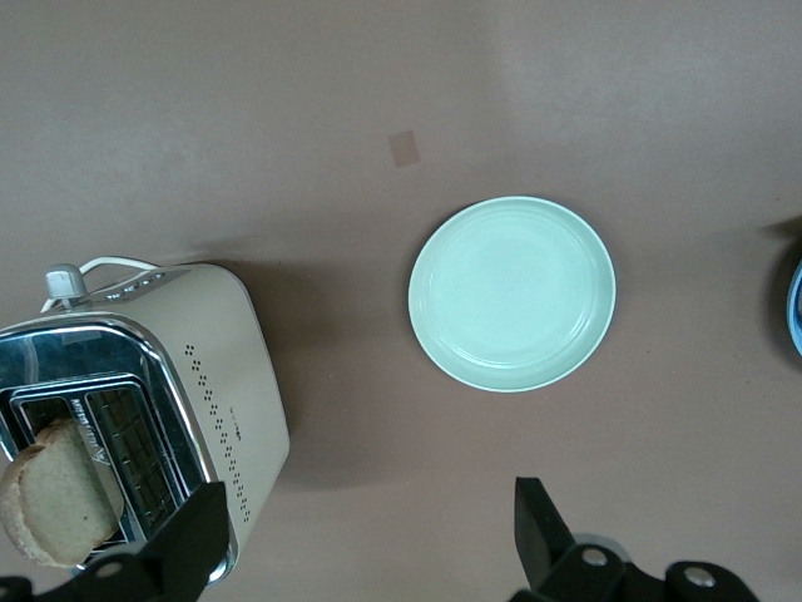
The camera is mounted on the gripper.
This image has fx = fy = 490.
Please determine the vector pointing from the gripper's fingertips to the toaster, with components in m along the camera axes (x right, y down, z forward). [-0.164, -0.026, 0.173]
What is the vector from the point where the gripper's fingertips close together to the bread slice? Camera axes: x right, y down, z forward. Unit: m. [-0.244, 0.090, 0.190]
